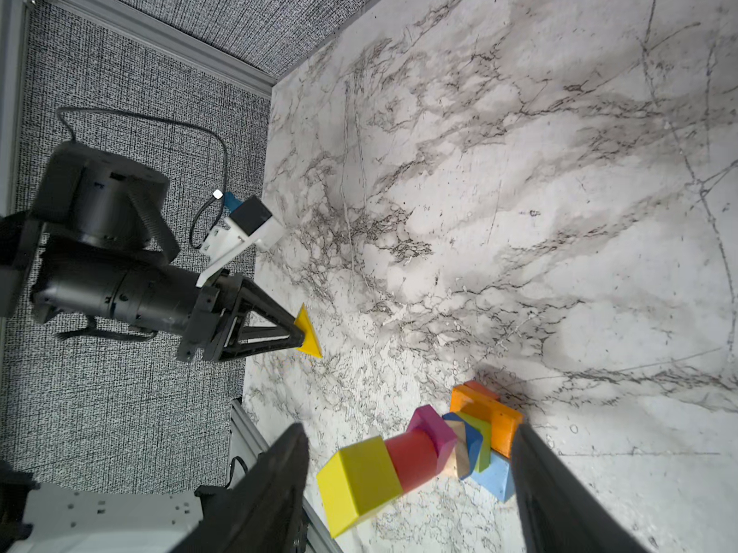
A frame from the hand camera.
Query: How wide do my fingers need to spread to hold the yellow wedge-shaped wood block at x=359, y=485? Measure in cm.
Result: 4.0
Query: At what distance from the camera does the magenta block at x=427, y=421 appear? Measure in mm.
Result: 208
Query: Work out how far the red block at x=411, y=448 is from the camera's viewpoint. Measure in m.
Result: 0.189
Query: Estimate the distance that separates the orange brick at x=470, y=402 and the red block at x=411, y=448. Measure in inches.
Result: 3.1
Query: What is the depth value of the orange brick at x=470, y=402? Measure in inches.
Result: 9.9
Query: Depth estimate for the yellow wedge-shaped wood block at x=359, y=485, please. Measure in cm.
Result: 15.5
